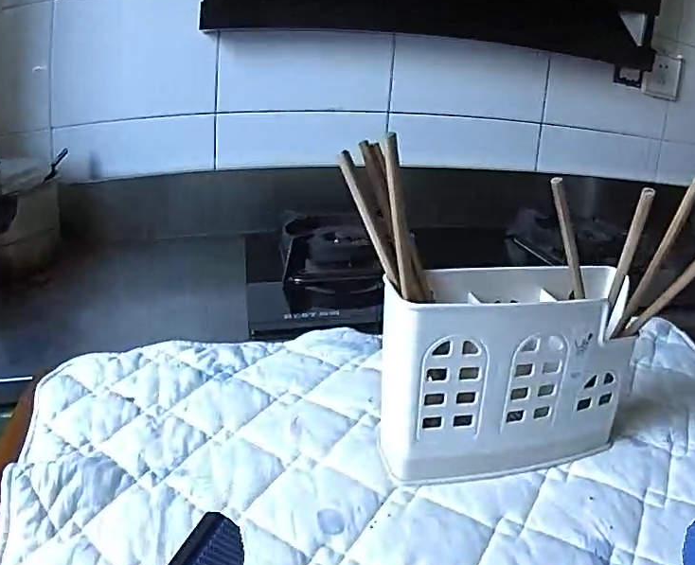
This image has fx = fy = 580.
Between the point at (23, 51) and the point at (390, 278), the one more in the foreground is the point at (390, 278).
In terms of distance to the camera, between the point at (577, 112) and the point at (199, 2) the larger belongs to the point at (577, 112).
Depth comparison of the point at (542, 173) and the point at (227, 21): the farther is the point at (542, 173).
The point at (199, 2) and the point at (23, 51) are 35.2 centimeters apart.
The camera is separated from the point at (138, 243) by 104.3 centimeters.
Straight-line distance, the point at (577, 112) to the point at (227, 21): 73.9 centimeters.
